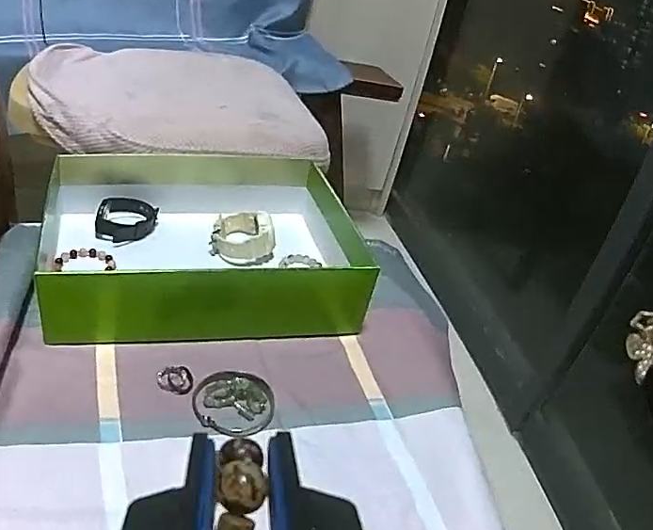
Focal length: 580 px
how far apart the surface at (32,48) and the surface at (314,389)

Approx. 859 millimeters

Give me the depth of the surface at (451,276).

Approx. 1371 millimeters

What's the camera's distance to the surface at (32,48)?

Approx. 914 millimeters

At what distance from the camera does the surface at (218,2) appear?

Approx. 1125 millimeters

